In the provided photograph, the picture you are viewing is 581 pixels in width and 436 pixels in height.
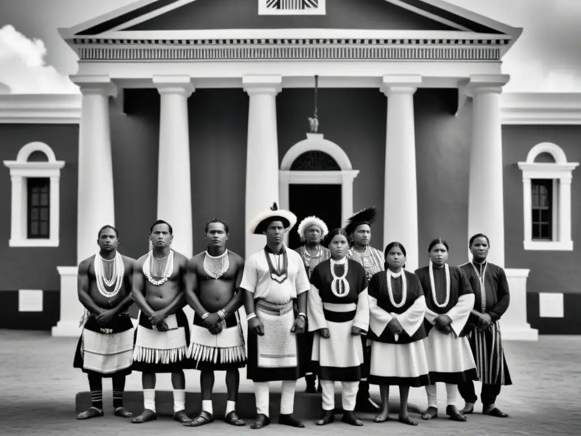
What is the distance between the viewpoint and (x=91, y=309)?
7.66 metres

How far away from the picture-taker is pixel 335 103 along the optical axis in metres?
17.5

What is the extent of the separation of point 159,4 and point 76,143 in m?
4.75

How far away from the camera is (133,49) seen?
1552 centimetres

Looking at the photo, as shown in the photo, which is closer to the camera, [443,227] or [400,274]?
[400,274]

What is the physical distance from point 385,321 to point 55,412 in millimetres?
3727

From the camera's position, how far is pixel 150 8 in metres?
15.5

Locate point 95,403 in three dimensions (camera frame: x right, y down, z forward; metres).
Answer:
(-2.02, 1.92, 7.70)

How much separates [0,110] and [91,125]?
411cm

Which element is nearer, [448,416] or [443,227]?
[448,416]

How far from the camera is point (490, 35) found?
15336mm

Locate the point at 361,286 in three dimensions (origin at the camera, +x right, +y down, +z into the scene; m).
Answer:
(0.72, 0.70, 7.54)

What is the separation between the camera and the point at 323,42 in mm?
15336

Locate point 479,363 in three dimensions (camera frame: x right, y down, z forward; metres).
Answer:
(2.01, 1.55, 7.89)

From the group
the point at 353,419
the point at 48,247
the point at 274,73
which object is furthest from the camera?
the point at 48,247

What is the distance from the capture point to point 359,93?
1753cm

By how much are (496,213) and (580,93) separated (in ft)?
15.4

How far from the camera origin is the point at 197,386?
30.4 ft

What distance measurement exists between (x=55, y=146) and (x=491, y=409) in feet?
45.1

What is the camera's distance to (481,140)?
51.5 ft

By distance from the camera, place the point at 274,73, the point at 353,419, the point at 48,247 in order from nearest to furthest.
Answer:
the point at 353,419 < the point at 274,73 < the point at 48,247

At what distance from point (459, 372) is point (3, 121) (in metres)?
14.6

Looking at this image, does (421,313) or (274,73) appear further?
(274,73)
